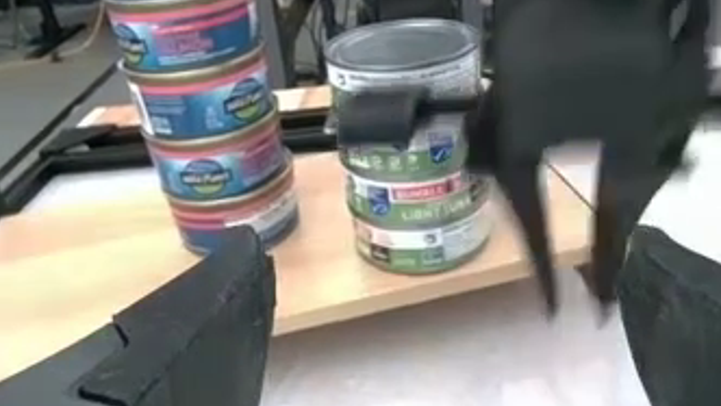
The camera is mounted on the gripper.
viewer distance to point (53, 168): 70 cm
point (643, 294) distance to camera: 10 cm
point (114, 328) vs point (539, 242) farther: Point (539, 242)
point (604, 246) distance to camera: 29 cm
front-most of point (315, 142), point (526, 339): Point (526, 339)
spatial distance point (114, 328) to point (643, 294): 7 cm
